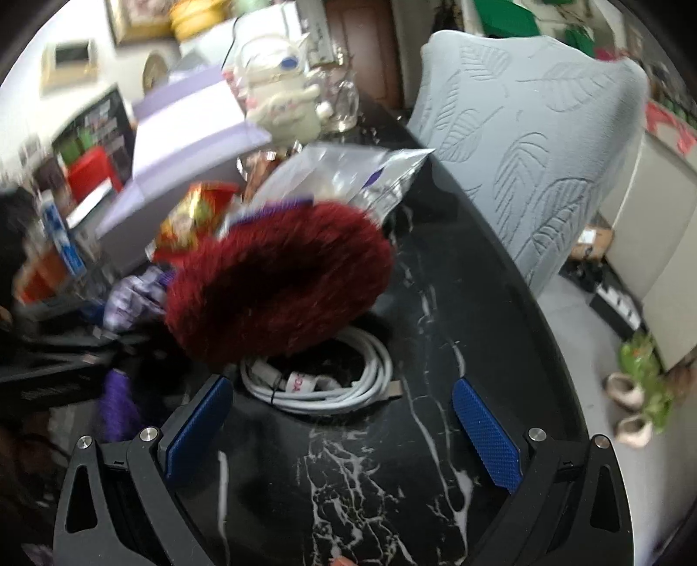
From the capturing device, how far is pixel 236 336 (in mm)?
105

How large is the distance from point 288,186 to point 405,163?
0.300ft

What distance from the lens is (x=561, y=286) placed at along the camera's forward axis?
0.971 metres

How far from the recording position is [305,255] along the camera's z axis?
92mm

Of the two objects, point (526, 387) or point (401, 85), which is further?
point (401, 85)

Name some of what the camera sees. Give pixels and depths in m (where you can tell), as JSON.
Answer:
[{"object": "red furry pouch", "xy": [279, 283], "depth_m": 0.098}, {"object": "coiled white cable", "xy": [323, 379]}]

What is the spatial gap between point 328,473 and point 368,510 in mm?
25

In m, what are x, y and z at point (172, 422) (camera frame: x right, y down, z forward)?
(-0.057, 0.042, 0.069)

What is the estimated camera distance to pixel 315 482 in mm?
98

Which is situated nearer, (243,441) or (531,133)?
(243,441)

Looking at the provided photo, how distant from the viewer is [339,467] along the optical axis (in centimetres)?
10.1

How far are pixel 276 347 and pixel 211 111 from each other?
50.4 cm

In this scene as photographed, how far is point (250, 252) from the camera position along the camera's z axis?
90mm

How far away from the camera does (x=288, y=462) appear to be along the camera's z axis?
0.105 metres

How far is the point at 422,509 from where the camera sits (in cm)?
8.3

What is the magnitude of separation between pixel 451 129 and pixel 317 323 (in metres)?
0.440

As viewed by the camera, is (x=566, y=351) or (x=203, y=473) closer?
(x=203, y=473)

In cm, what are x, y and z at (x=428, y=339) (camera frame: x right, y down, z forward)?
(4.5, 2.2, 13.5)
